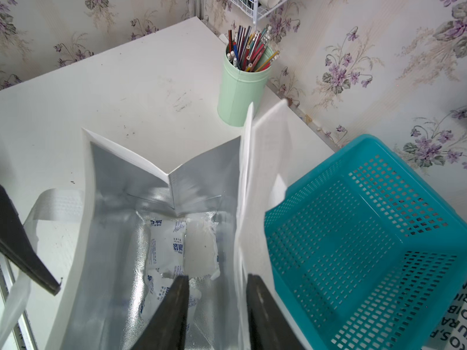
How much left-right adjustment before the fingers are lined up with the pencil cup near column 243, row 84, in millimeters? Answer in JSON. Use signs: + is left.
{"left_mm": -54}
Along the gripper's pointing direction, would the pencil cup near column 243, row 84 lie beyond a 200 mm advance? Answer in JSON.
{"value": true}
